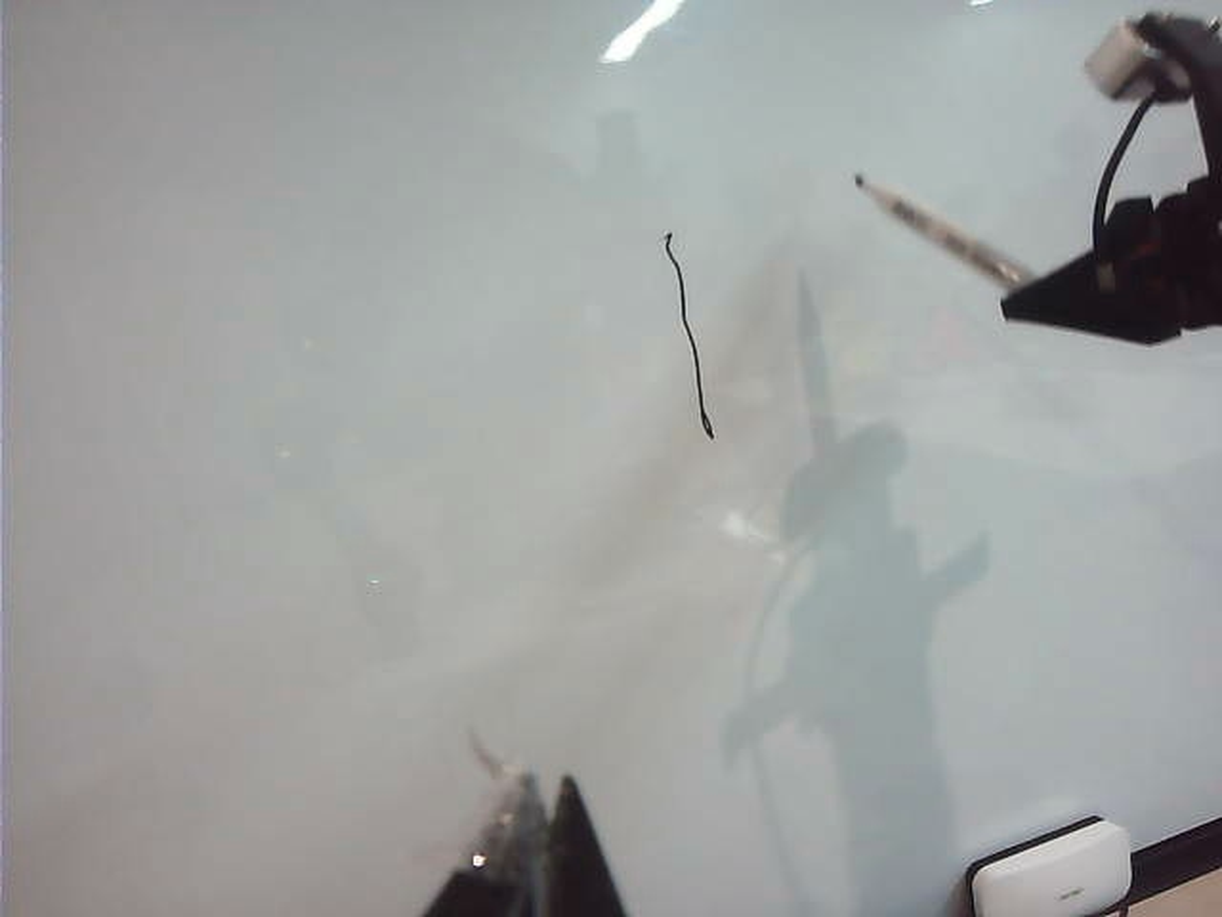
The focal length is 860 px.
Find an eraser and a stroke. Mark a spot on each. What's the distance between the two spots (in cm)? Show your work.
Eraser: pixel (1049, 870), depth ≈ 63.8 cm
Stroke: pixel (686, 337), depth ≈ 53.6 cm
Offset across the image ≈ 46.5 cm
Depth offset = 63.8 - 53.6 = 10.2 cm
Distance = √(offset across the image² + depth offset²) = √(46.5² + 10.2²) = 47.6 cm
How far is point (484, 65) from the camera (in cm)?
48.4
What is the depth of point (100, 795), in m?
0.487
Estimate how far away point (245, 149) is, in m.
0.460
